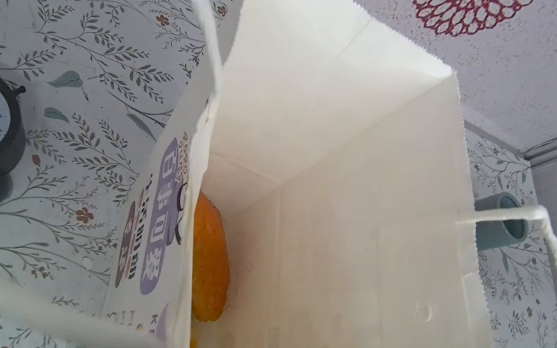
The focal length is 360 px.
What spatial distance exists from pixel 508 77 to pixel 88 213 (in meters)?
0.729

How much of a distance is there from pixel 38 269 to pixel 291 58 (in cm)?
26.9

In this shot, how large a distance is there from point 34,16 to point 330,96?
0.338 m

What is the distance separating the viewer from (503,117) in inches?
31.28

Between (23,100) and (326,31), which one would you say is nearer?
(326,31)

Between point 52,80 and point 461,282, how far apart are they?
0.384 meters

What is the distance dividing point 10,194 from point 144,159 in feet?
0.402

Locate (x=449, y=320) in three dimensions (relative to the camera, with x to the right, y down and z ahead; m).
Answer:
(0.075, 0.061, 0.159)

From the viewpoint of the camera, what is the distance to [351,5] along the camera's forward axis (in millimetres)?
159

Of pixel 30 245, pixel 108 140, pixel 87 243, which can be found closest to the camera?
pixel 30 245

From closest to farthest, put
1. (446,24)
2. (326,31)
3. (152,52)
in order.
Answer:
1. (326,31)
2. (152,52)
3. (446,24)

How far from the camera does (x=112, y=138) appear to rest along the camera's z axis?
14.23 inches

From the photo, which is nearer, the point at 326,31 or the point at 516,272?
the point at 326,31

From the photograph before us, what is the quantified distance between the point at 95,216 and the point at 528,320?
71.8 centimetres

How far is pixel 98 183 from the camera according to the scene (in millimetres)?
337

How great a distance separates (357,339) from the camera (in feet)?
0.640

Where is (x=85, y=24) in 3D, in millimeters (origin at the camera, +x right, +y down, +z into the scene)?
(-211, -150, 390)

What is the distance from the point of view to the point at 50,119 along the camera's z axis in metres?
0.335

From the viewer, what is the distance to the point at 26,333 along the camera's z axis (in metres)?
0.265

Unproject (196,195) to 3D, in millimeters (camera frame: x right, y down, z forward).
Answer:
(-30, 8, 125)

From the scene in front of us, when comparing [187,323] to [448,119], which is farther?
[448,119]

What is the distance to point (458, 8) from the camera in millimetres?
589

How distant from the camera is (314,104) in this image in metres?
0.211
